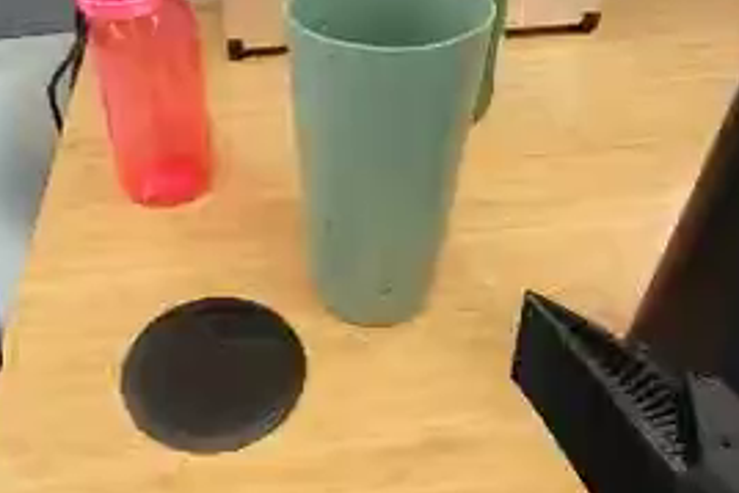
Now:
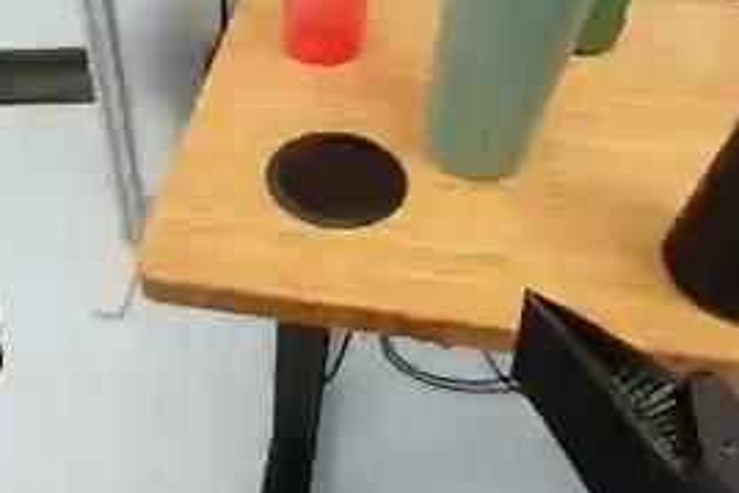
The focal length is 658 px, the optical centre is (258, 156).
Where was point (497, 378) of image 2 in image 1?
hidden
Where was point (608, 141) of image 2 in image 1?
[517, 233]
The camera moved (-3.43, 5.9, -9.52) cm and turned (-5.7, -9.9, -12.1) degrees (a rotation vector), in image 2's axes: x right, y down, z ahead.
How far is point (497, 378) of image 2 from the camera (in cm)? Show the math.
In image 1: hidden, so can't triangulate
Depth by eye ≈ 107.2 cm
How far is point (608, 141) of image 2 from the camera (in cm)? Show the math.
In image 1: (517, 233)
Lens distortion: small
Without the rotation = (517, 233) rotated by (5.7, 9.9, 12.1) degrees = (637, 240)
Shift in y = 240 - 141 = 99 px
Pixels from centre = 240 - 156 = 84 px
Depth = (focal length * move down - pixels from centre * move ahead) / shift = (658 * 5.9 - 84 * (-9.52)) / 99 = (3882.2 - (-799.68)) / 99 = 4681.88 / 99 = 47.3 cm
